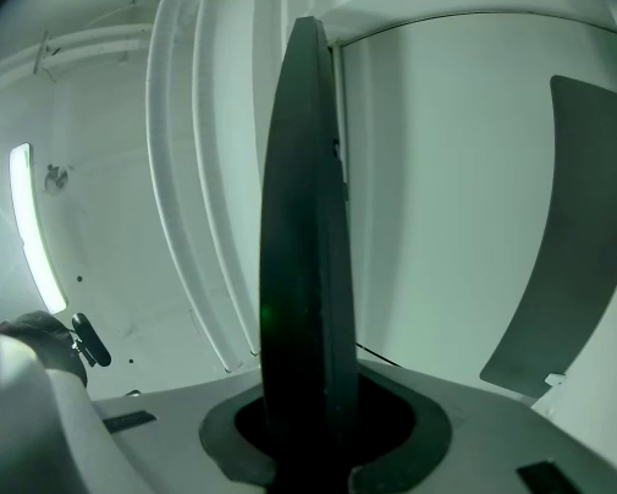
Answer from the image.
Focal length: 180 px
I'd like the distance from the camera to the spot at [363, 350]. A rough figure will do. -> Approx. 104 centimeters
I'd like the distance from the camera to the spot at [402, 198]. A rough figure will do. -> Approx. 68 centimeters
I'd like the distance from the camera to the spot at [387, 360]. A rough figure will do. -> Approx. 89 centimeters
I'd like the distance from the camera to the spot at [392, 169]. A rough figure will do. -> Approx. 68 centimeters
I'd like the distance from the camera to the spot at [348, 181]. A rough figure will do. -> Approx. 87 centimeters
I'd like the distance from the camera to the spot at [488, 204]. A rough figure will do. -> Approx. 43 centimeters
